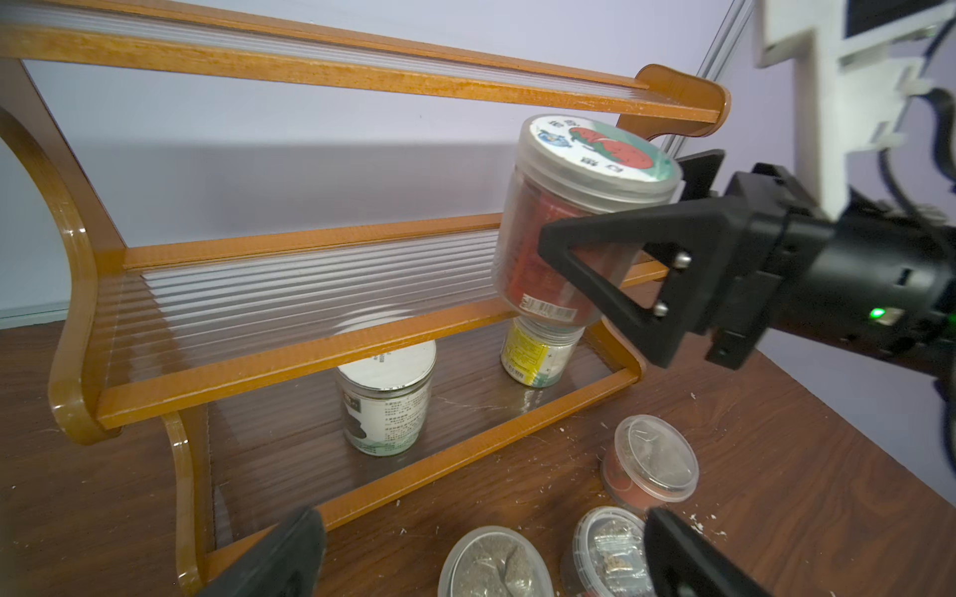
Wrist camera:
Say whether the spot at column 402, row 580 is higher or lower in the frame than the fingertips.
lower

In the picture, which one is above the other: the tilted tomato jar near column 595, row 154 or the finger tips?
the tilted tomato jar near column 595, row 154

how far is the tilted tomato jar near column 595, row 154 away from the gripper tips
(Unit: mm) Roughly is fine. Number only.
164

